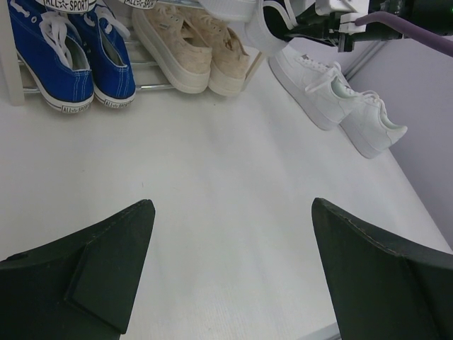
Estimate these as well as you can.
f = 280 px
With the origin at the blue shoe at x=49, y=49 and x increasing to the left in the image, is the black-and-white sneaker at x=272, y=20's x coordinate positive or negative?
negative
If your gaze crosses the photo side to side and lands on the blue shoe earlier than the black-and-white sneaker, which edge is it heading toward, right or left?
right
